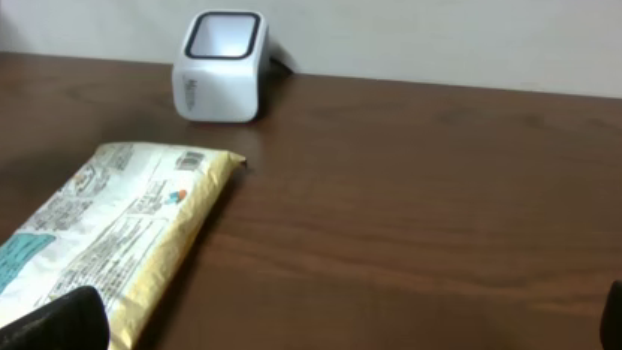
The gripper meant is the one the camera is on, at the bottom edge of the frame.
1. How far is the scanner at 223,65 from my fingertips (inches)?
16.9 in.
2. How far away along the pointing direction is the packet at 84,247 from the gripper fingertips (inches)?
6.8 in.
3. How far is the packet at 84,247 displaced sideways from the gripper fingers (inches)?
Left by 6.4 in.
